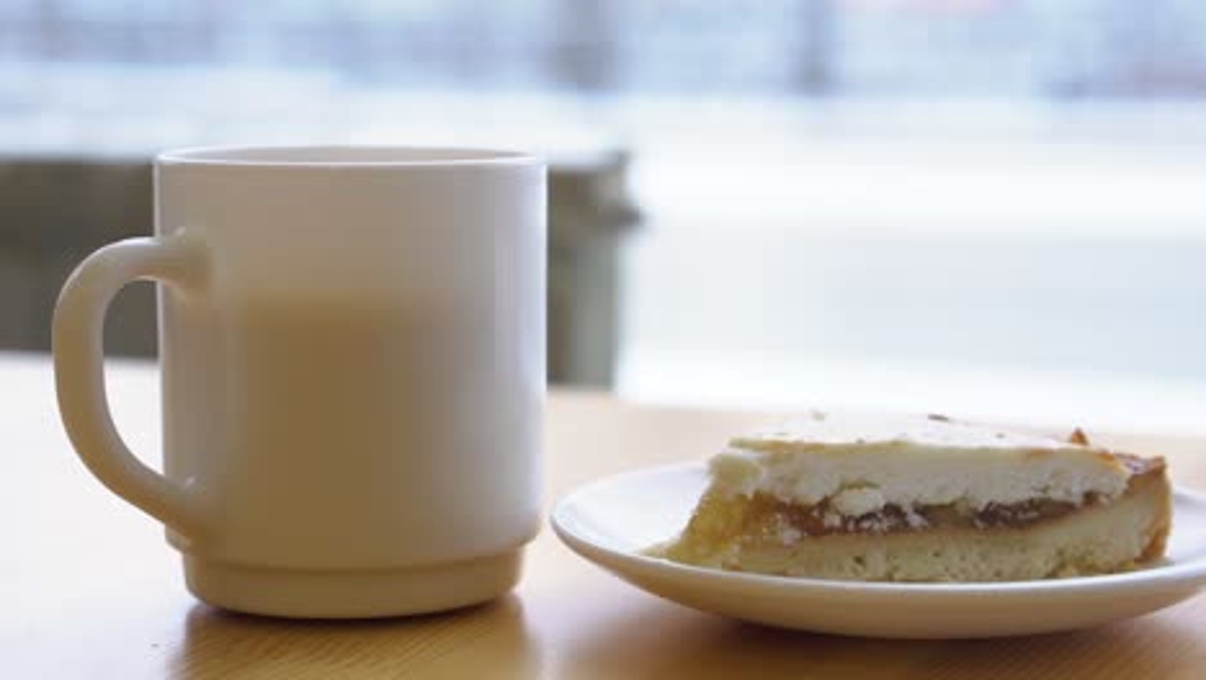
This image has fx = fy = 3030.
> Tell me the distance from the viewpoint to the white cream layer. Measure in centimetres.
61.2cm
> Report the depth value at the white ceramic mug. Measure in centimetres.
61.5cm
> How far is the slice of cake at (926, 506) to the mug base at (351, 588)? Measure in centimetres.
11.9cm
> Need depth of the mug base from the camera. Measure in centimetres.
62.1cm
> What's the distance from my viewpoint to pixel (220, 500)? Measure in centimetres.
62.2cm
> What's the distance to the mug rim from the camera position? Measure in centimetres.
68.5cm
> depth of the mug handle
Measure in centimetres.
61.3cm
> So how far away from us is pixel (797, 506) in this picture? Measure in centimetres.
61.1cm
